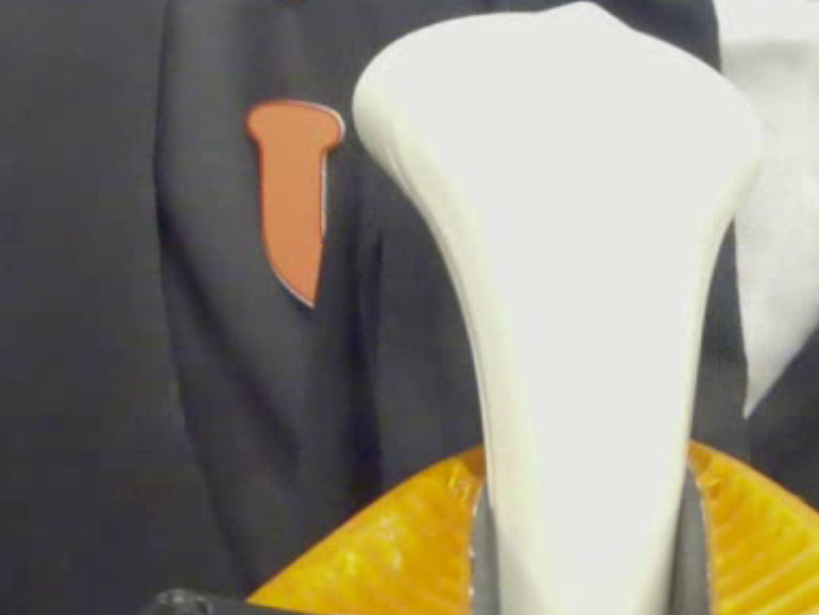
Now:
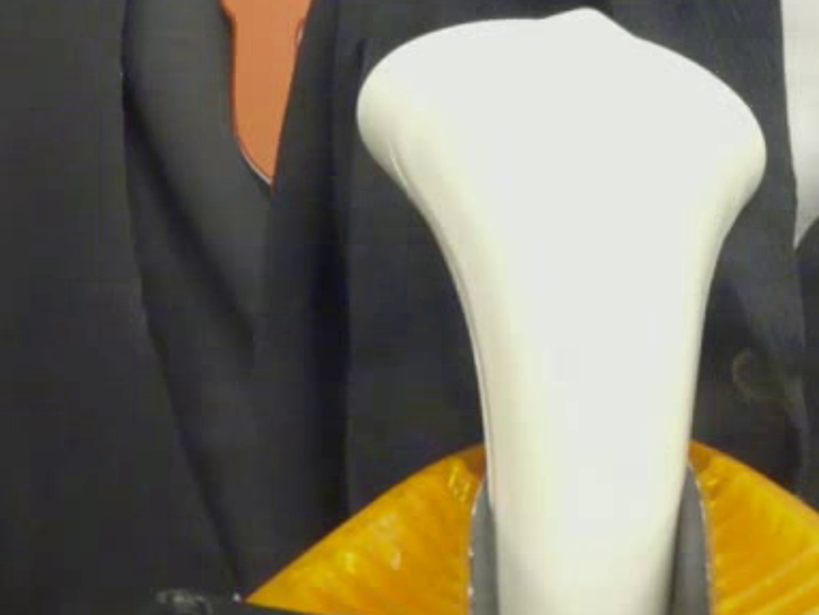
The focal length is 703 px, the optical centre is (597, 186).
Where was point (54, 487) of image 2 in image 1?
[92, 567]
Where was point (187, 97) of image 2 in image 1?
[218, 215]
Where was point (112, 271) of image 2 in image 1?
[149, 373]
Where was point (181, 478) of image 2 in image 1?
[215, 564]
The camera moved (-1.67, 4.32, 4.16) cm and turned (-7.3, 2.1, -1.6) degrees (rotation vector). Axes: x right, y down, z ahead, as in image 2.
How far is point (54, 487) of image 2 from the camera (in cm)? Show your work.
Match in image 1: (92, 567)
Lens distortion: too large to triangulate
Estimated depth ≈ 64.4 cm
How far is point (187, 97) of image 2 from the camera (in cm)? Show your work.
Match in image 1: (218, 215)
Lens distortion: too large to triangulate
Estimated depth ≈ 72.7 cm
